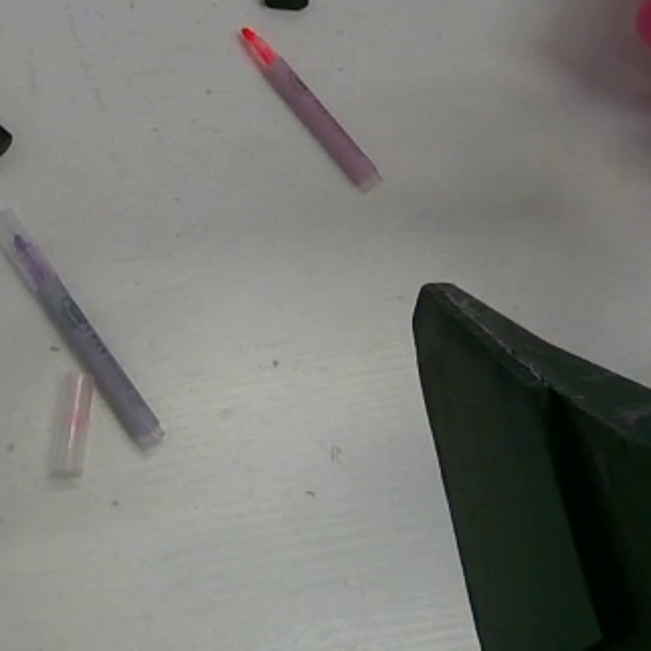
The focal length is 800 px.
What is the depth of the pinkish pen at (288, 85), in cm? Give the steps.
Actual span ~ 10.5 cm
Edge pixels: (241, 28), (373, 187)
Span in pixels = sqrt((373 - 241)**2 + (187 - 28)**2) = 207 px
Depth = focal length * actual span / span in pixels = 800 * 10.5 / 207 = 40.6 cm
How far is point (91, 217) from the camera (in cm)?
36.0
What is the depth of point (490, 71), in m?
0.427
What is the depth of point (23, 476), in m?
0.313
